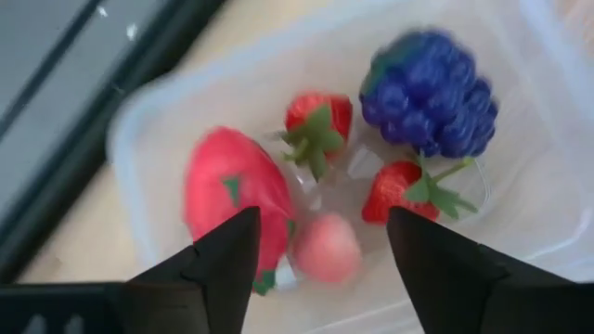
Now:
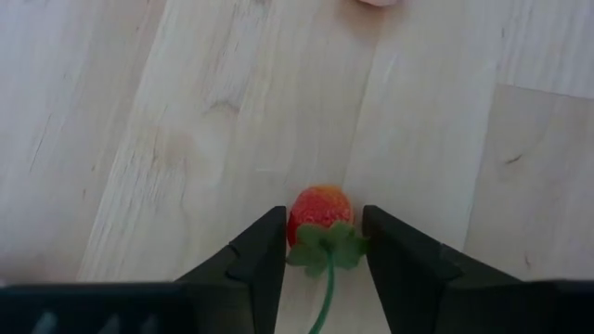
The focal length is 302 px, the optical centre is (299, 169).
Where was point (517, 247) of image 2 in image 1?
out of view
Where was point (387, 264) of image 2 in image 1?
on the gripper
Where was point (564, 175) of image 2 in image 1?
out of view
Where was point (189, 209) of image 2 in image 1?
out of view
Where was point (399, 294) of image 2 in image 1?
on the gripper
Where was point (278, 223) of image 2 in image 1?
on the gripper
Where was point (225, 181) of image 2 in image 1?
out of view
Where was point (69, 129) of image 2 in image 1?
out of view
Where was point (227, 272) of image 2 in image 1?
on the gripper
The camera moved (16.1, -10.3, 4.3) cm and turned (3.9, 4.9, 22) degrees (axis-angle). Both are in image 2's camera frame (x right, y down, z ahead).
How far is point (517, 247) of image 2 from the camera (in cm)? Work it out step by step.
Same point in image 1: out of view, so can't triangulate
Depth by eye ≈ 10.3 cm
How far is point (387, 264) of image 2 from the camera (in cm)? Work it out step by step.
Same point in image 1: it moves with the camera, so can't triangulate
Depth by eye ≈ 8.4 cm
